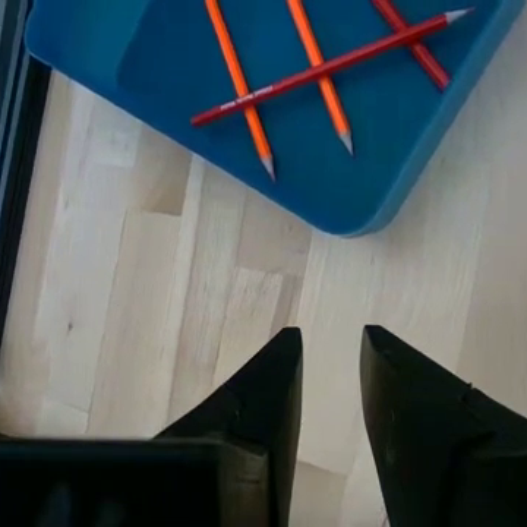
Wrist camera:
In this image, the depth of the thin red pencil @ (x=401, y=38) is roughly 0.26 metres.
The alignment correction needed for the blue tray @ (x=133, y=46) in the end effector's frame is 0.12 metres to the left and 0.09 metres up.
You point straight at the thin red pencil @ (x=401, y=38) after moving 0.05 metres to the right and 0.09 metres up.
